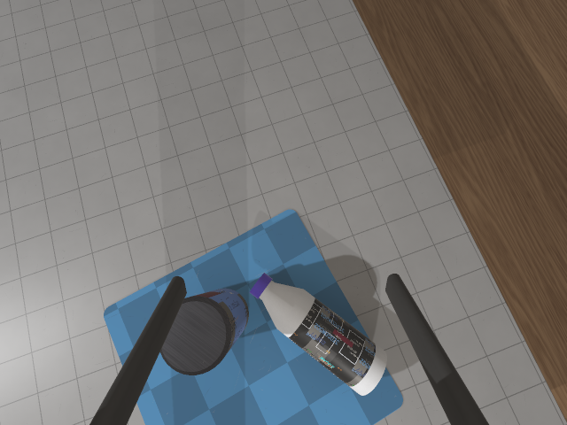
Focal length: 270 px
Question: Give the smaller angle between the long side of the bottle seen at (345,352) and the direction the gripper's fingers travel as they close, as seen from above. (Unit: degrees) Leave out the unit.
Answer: 37

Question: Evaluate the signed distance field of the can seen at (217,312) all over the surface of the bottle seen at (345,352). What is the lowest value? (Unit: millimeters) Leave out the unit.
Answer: 14

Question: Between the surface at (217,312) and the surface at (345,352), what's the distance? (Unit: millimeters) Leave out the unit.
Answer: 150

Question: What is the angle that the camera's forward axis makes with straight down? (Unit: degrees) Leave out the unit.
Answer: 12

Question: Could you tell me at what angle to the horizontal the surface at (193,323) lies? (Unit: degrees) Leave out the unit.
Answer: 0

